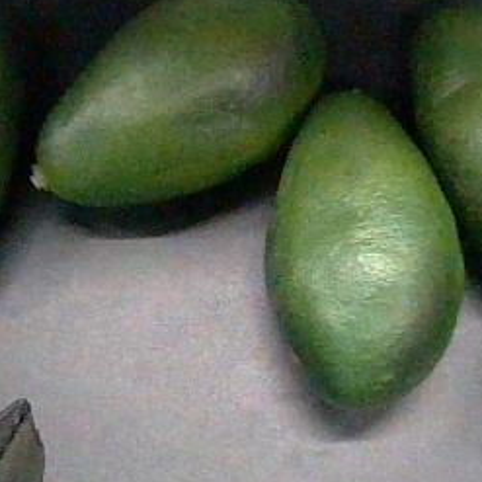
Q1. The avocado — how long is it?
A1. About 3.3 inches.

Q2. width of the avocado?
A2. About 2.1 inches.

